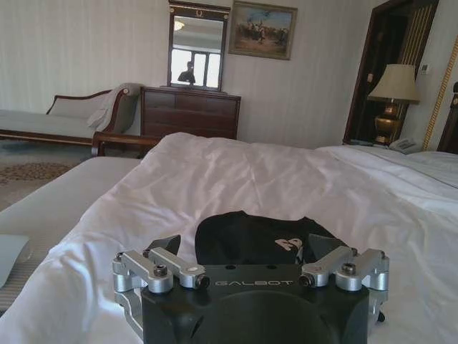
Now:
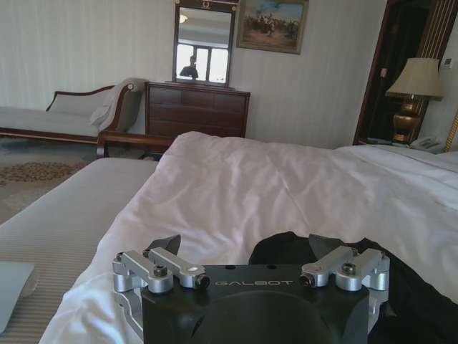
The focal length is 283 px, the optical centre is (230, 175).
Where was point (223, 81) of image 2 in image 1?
[216, 85]
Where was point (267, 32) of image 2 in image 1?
[258, 39]
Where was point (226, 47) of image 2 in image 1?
[220, 53]
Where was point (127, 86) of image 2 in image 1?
[122, 90]
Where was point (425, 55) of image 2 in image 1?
[405, 61]
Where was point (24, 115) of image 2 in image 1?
[25, 117]
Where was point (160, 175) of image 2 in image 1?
[141, 168]
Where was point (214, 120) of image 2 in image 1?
[206, 123]
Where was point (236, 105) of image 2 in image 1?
[228, 109]
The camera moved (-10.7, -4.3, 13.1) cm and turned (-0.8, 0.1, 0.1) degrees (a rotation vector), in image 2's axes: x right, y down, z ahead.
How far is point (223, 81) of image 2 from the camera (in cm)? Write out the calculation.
In image 1: (216, 85)
Lens distortion: small
Corrected for the turn = (216, 85) rotated by (0.8, -0.1, -0.1) degrees = (215, 81)
Disparity in x = 215 - 223 = -8 px, too small to triangulate
Estimated depth ≈ 350.1 cm
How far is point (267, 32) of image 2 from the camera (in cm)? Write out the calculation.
In image 1: (258, 39)
Lens distortion: small
Corrected for the turn = (258, 39) rotated by (0.8, -0.1, -0.1) degrees = (257, 34)
Disparity in x = 257 - 267 = -10 px
Pixels from centre = 257 - 230 = 27 px
Depth = (focal length · move right - pixels from centre · move ahead) / disparity = (283 · (-10.7) - 27 · 13.1) / (-10) = (-3028.1 - 353.7) / (-10) = -3381.8 / (-10) = 338.2 cm
